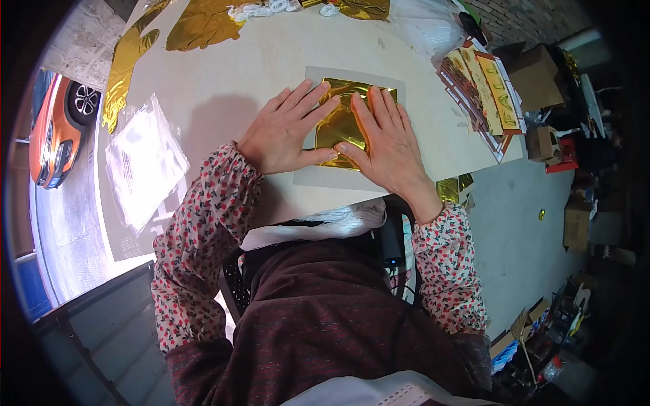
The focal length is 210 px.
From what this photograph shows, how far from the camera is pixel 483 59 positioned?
0.890 feet

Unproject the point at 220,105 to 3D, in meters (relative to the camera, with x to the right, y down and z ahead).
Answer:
(-0.173, -0.155, 0.274)

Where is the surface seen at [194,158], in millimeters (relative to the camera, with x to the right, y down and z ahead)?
(-212, -69, 275)

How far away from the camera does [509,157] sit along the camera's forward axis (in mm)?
323

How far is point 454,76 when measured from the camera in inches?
11.07

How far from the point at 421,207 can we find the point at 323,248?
0.250 m

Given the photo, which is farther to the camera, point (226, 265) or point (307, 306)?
point (226, 265)

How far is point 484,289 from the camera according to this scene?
4.270 feet

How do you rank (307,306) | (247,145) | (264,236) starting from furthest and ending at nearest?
(264,236)
(307,306)
(247,145)

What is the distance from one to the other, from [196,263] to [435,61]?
52.4 cm

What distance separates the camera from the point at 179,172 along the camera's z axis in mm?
271

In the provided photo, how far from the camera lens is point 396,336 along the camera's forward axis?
21.0 cm

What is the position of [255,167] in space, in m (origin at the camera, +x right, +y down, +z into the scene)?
(-0.087, -0.041, 0.238)

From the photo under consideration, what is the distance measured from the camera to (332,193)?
11.85 inches

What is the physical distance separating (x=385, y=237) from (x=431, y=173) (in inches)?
12.50

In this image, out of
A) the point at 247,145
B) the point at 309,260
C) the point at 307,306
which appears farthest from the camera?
the point at 309,260

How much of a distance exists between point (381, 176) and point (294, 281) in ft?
0.739

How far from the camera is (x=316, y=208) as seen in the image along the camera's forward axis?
0.981 ft

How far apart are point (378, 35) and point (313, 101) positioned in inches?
7.97

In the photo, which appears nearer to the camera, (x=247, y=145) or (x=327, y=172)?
(x=247, y=145)

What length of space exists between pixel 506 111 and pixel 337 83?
1.175 feet

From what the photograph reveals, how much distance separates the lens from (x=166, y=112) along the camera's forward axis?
262 mm

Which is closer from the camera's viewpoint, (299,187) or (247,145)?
(247,145)
